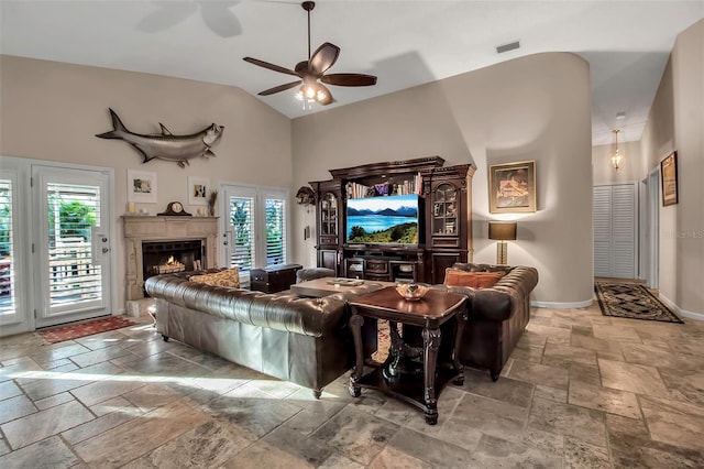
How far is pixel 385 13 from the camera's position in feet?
13.6

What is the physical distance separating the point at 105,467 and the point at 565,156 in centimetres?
601

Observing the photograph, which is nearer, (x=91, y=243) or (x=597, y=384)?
(x=597, y=384)

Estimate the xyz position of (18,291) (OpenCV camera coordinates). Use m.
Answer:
(-4.10, 0.70, 4.20)

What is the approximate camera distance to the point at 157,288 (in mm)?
3625

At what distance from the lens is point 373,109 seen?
6.70 meters

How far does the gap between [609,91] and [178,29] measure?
6.68 m

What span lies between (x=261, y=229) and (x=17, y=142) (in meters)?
3.83

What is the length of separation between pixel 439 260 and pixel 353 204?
191cm

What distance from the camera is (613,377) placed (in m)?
2.82

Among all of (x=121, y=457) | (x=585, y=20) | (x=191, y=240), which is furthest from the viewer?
(x=191, y=240)

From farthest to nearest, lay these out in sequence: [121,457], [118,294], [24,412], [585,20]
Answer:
[118,294] > [585,20] > [24,412] > [121,457]

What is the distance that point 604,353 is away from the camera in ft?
10.9

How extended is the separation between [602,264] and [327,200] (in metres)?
6.45

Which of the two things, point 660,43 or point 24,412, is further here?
point 660,43

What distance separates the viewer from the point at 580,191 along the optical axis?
5027 millimetres

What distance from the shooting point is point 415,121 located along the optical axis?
20.4 feet

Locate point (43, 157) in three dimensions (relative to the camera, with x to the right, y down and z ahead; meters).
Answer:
(-3.94, -0.98, 4.37)

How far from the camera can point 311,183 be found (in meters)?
6.93

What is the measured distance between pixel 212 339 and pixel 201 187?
3665 mm

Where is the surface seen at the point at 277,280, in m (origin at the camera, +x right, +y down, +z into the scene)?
(-1.39, 0.85, 6.38)

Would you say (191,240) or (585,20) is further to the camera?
(191,240)

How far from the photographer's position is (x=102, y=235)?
191 inches
